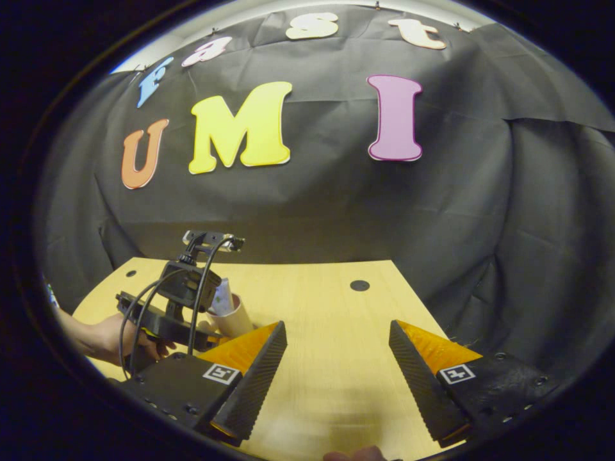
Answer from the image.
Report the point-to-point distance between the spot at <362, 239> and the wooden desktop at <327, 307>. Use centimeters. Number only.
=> 26.1
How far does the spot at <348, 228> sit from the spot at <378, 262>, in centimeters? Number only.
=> 16.7
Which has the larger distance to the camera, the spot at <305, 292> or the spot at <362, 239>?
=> spot at <362, 239>
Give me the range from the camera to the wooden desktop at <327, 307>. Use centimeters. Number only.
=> 43.1
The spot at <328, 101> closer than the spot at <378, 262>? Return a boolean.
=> true
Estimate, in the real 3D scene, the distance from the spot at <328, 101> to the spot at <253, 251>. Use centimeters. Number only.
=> 54.8
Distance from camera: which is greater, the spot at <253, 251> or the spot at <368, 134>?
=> spot at <253, 251>
